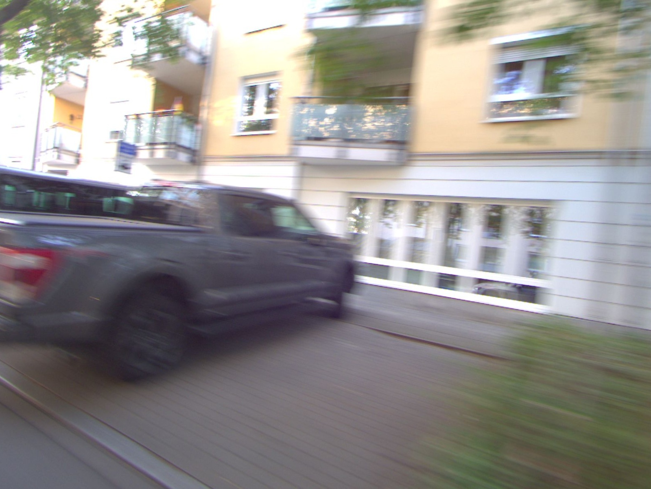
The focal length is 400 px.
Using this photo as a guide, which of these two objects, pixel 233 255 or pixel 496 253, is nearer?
pixel 233 255

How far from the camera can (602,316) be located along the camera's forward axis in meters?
6.75

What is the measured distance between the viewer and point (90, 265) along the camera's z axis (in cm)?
329

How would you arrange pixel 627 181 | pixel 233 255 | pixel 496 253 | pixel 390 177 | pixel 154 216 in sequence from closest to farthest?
pixel 233 255
pixel 154 216
pixel 627 181
pixel 496 253
pixel 390 177

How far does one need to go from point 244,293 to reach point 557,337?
11.1ft

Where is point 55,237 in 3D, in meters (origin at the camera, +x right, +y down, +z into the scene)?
(-2.07, -0.05, 3.10)

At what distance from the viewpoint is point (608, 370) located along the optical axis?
12.9ft

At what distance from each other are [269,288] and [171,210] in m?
1.49

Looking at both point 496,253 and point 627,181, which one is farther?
point 496,253

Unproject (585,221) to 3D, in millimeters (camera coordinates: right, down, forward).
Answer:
(4555, -392, 7007)

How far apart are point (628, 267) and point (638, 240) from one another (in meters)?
0.46

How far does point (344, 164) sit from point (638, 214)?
5643 millimetres

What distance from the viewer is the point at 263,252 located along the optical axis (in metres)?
4.99

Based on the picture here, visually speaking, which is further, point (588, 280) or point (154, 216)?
point (588, 280)

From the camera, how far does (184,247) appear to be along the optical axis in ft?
13.1

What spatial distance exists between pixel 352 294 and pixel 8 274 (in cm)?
547

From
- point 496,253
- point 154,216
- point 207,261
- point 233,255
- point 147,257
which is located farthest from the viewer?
point 496,253

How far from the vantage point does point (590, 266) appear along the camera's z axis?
6.94 m

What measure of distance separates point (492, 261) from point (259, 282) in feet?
16.7

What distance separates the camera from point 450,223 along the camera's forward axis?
9.15 meters

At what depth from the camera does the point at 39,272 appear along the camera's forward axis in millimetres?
2994

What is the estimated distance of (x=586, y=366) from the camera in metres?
3.93

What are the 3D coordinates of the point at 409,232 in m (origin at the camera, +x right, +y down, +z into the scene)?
(1.86, -0.24, 8.90)
